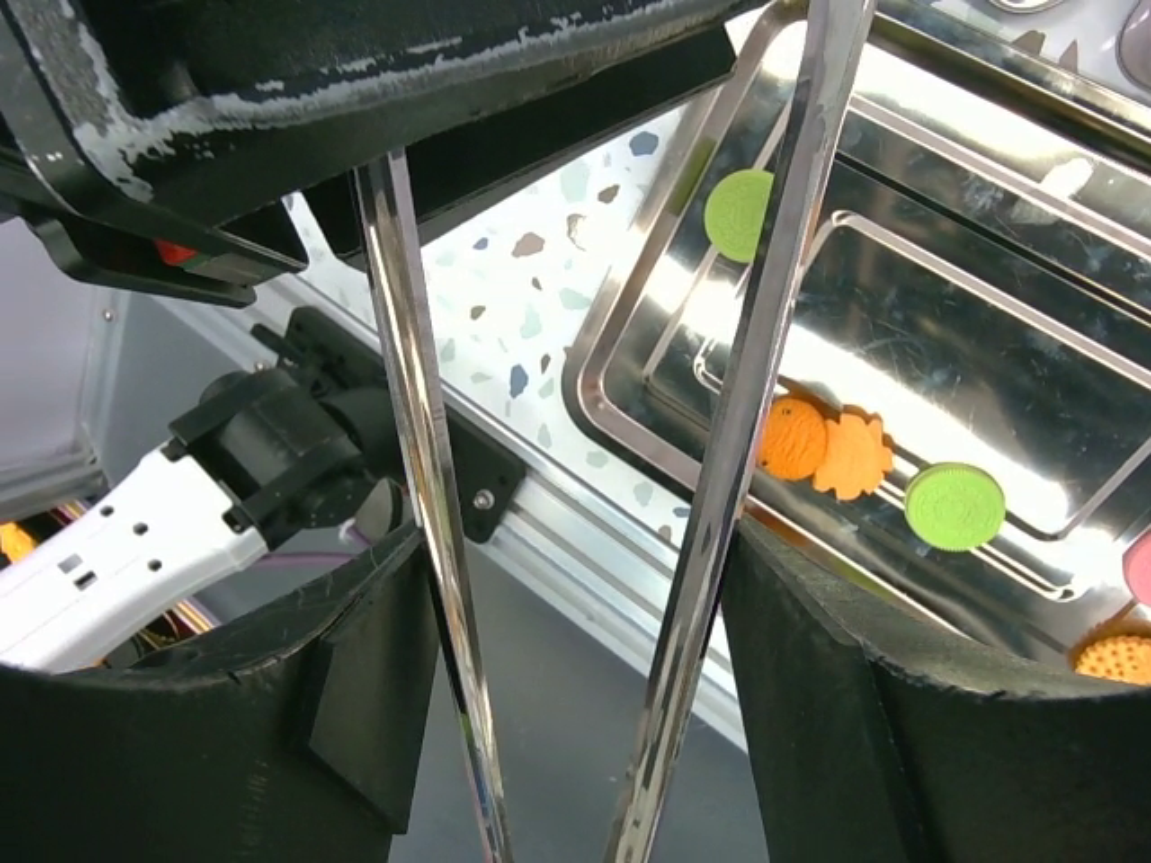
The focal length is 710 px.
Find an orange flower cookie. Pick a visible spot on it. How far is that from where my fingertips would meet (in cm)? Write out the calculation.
Where the fingertips would meet: at (583, 527), depth: about 14.9 cm
Orange flower cookie: at (856, 462), depth: about 35.4 cm
Ahead = object depth - fingertip depth = 35.4 - 14.9 = 20.5 cm
Right of the fingertips: about 13.5 cm
Down from the fingertips: about -0.8 cm
Straight-line distance = sqrt(ahead^2 + right^2 + down^2) = sqrt(20.5^2 + 13.5^2 + (-0.8)^2) = 24.6 cm
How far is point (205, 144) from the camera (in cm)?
6.4
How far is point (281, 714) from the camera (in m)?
0.07
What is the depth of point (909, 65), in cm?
30.9
